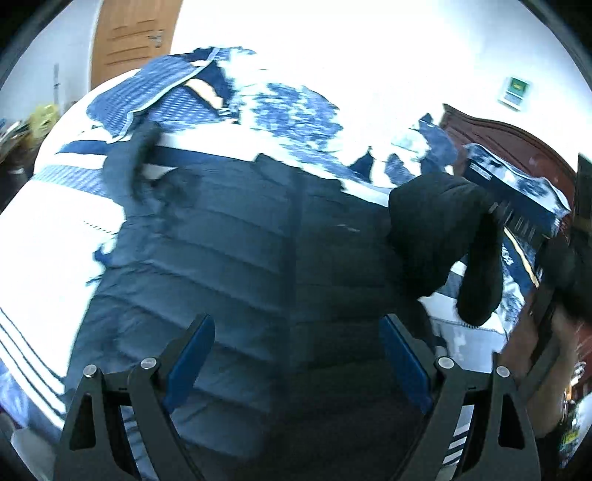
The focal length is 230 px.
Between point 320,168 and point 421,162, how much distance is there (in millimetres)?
404

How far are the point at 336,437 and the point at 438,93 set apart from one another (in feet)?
7.55

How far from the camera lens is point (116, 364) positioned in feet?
0.56

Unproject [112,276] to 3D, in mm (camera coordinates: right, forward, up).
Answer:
(-257, 243, -31)

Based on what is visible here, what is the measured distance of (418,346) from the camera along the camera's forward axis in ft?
0.27

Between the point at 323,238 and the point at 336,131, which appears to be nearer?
the point at 323,238

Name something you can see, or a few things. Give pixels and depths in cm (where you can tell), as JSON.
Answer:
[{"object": "black bunched sleeve", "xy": [440, 229]}, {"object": "dark navy quilted puffer jacket", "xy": [237, 237], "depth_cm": 32.5}, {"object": "blue striped pillow", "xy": [163, 96], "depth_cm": 54.4}, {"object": "wooden door", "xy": [130, 41]}, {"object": "dark wooden headboard", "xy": [518, 144]}, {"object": "bed", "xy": [48, 237]}]

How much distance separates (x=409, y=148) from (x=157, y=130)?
781 millimetres

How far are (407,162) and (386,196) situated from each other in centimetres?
17.0

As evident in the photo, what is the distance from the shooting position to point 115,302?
22.0 centimetres

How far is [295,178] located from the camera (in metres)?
0.46

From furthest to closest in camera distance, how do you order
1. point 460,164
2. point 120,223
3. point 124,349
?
1. point 460,164
2. point 120,223
3. point 124,349

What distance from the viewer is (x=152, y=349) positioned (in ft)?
0.65

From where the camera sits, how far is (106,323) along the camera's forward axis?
199mm

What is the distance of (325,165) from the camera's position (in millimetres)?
656

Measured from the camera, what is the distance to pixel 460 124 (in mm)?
1263

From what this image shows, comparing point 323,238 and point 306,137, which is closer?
point 323,238

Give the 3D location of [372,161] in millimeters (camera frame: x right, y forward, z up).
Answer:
(257, 686, 311)
